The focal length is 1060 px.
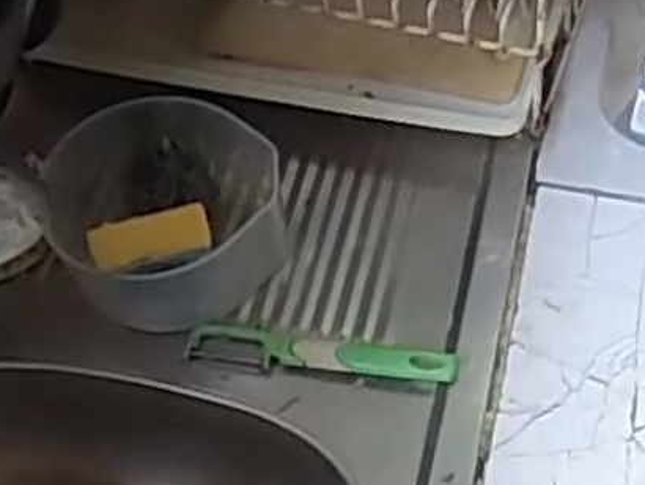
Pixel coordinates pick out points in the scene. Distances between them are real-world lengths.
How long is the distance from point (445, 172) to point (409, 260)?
0.090 metres

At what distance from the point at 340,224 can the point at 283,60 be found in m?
0.146

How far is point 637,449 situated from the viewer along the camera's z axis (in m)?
0.620

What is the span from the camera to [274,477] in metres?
0.691

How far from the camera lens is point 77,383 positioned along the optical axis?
715mm

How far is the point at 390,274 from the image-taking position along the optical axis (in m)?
0.715

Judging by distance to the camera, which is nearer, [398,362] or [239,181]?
[398,362]

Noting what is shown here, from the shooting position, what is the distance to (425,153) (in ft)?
2.586

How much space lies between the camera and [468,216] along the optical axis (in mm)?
737

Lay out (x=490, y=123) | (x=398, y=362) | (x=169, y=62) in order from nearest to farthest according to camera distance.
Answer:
(x=398, y=362)
(x=490, y=123)
(x=169, y=62)

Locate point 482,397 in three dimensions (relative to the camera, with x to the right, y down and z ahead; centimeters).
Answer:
(9.8, 9.5, 64.2)

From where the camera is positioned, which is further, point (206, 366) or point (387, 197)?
point (387, 197)

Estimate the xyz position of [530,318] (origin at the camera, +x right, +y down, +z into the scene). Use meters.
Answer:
(0.135, 0.049, 0.676)

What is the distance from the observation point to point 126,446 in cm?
74.1

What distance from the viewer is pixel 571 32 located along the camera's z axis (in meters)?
0.817

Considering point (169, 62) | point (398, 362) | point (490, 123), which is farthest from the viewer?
point (169, 62)

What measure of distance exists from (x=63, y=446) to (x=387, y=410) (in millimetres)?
241

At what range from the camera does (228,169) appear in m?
0.778

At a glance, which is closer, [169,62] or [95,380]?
[95,380]

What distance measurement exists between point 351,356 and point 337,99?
20.3 centimetres

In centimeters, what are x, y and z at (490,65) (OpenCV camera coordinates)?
(12.3, -13.0, 77.9)

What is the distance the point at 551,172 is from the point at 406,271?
0.128m
